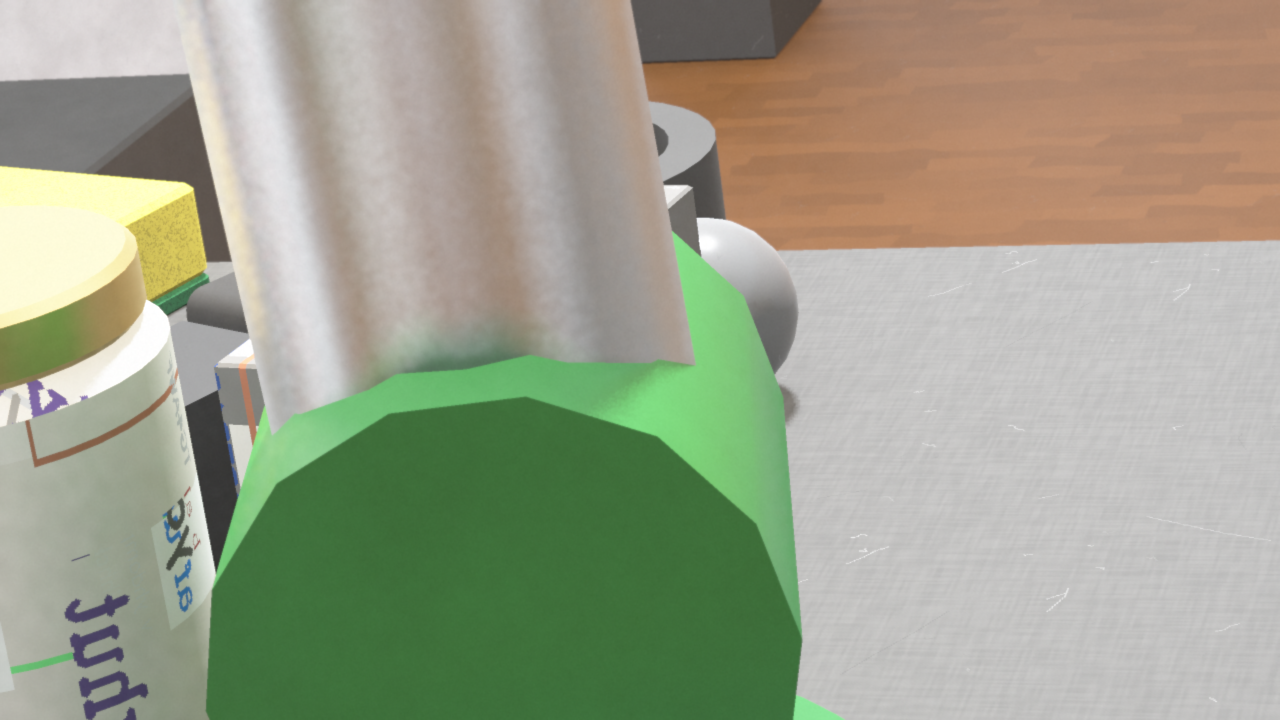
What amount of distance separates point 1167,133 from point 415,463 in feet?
9.584

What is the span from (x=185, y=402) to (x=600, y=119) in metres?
0.294

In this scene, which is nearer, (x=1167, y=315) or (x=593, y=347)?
(x=593, y=347)

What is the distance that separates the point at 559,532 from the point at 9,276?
16.4cm

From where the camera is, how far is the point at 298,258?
1.918ft

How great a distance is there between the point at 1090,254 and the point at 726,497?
447 millimetres

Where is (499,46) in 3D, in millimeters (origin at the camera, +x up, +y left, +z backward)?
(50, 23, -567)

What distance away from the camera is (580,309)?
1.926ft

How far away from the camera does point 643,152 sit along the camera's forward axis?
597 mm

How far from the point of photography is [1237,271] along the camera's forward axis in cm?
97.6

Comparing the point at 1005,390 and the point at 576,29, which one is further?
the point at 1005,390

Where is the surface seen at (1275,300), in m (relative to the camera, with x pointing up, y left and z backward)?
(0.016, -0.171, -0.952)

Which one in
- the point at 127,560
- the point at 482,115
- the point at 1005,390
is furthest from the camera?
the point at 1005,390

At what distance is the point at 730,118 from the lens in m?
3.656

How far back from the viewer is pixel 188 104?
2.524m

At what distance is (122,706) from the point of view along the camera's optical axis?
0.697 metres

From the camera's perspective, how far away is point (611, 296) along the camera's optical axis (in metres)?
0.591

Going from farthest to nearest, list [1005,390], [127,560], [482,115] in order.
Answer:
[1005,390] > [127,560] > [482,115]

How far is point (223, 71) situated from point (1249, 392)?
0.391 metres

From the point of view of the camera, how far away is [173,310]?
1.055 metres

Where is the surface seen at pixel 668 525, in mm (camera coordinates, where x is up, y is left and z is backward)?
(-27, -5, -576)

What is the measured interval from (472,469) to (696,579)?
0.041 meters

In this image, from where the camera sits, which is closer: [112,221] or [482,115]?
[482,115]
